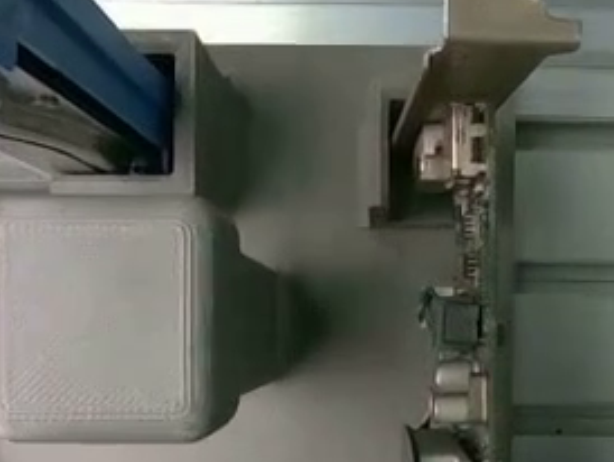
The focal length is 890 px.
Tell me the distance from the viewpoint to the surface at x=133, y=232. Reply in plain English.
Estimated at 103 mm.
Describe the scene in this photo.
A circuit board with a metal bracket is seen nearly edge-on at the right, with its bracket end by a grey slotted part. On the left, a blue object sits in a grey rectangular opening, above a large grey block that narrows toward the middle. The surface behind them is plain grey, with a lighter strip along the top.
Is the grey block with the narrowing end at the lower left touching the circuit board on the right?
No, there is a gap between them.
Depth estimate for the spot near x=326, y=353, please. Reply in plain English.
Around 239 mm.
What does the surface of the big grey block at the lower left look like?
It has fine lines forming a rounded square outline, with diagonal hatching near the bottom.
